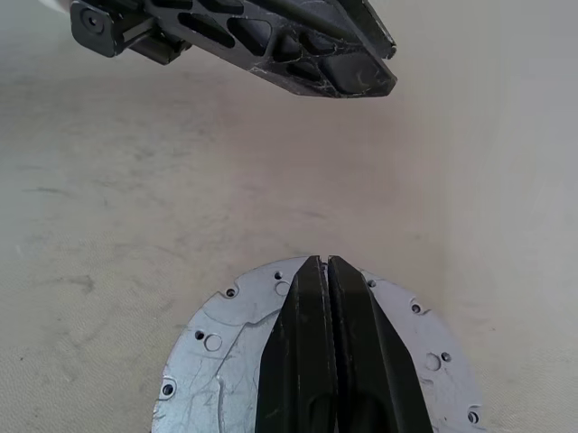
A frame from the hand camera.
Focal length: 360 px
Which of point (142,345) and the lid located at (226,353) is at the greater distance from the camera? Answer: Point (142,345)
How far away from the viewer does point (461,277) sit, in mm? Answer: Approx. 141 mm
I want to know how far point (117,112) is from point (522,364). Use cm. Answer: Approx. 21.2 cm
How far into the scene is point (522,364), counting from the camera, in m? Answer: Approx. 0.121 m
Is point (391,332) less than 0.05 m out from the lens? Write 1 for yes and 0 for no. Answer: 0
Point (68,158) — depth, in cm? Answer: Approx. 17.0 cm
